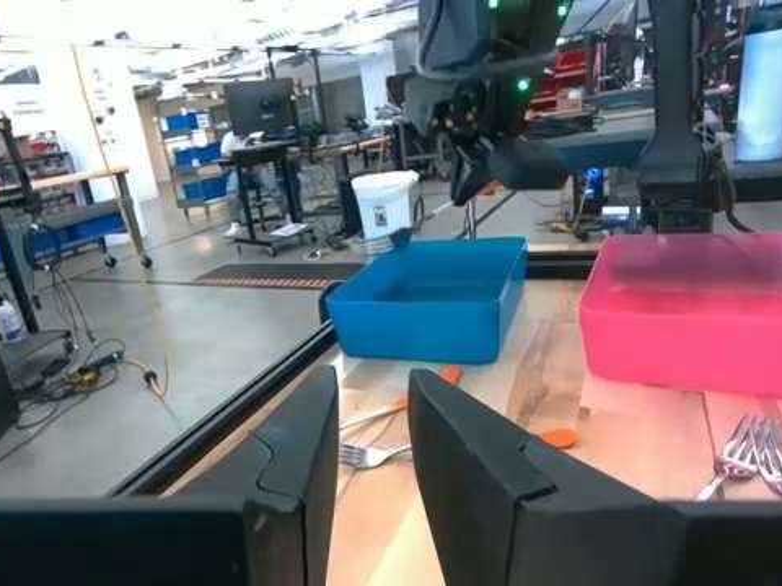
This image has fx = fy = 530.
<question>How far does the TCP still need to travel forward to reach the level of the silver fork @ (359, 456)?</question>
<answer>24.8 centimeters</answer>
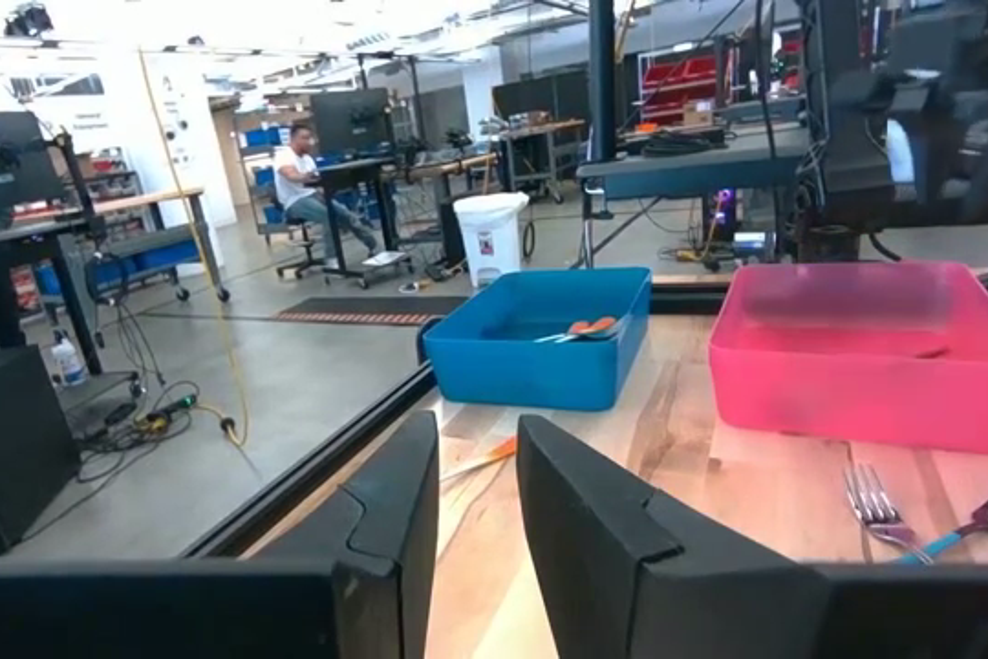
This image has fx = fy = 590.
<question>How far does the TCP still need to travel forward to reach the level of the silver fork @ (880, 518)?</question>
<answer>18.9 centimeters</answer>
